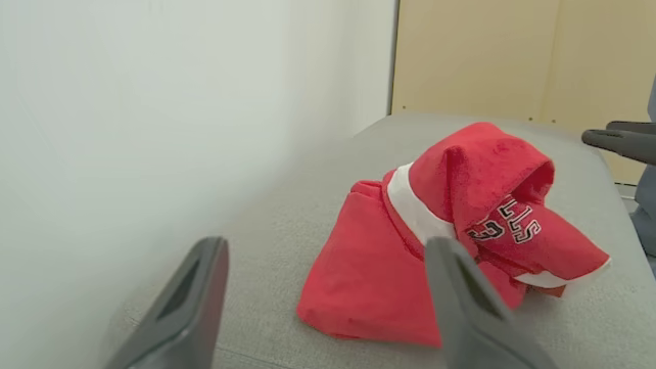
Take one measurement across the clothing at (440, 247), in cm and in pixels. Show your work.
True size ≈ 23.6 cm
Edge pixels: (301, 319), (549, 192)
Size in pixels = √((549 − 301)² + (319 − 192)²) = 279 px
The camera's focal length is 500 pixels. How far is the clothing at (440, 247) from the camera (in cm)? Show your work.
Depth = focal length × true size ÷ size in pixels = 500 × 23.6 ÷ 279 = 42.3 cm
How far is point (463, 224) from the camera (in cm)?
37.5
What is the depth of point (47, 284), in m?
0.73
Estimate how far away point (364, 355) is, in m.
0.43
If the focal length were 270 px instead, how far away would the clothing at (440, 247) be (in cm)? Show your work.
Depth = focal length × true size ÷ size in pixels = 270 × 23.6 ÷ 279 = 22.8 cm
